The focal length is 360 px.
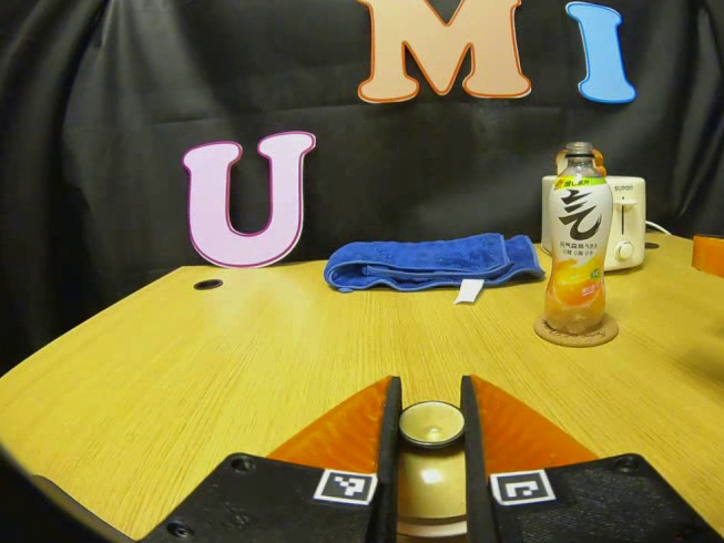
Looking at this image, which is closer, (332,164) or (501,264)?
(501,264)

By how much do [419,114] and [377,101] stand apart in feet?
0.298

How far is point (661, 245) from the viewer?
539 millimetres

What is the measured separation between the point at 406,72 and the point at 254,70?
0.323m

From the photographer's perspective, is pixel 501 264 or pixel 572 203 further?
pixel 501 264

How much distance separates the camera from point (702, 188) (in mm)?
566

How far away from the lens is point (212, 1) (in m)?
0.548

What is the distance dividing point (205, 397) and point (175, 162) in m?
0.632

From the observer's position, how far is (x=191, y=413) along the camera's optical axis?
0.237m

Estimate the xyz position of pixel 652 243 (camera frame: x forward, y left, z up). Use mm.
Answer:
(561, -603, 48)

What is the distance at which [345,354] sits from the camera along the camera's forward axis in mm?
336

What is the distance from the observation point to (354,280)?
53.9 centimetres

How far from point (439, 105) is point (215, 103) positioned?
0.478 m

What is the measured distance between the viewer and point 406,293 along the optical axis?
49.5 centimetres

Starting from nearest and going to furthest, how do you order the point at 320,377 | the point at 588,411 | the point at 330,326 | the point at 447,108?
the point at 588,411
the point at 320,377
the point at 330,326
the point at 447,108

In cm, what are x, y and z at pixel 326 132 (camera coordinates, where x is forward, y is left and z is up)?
(65.5, 8.0, 30.8)

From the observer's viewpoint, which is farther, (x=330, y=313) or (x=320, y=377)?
(x=330, y=313)

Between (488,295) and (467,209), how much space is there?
305mm

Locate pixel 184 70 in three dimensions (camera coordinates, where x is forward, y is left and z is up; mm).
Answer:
(608, 432, 478)

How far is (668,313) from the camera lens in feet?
0.936

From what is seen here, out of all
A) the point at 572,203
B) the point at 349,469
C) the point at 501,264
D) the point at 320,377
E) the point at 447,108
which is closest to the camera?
the point at 349,469

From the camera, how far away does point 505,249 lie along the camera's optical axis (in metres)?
0.557

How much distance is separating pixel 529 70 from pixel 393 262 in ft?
1.798
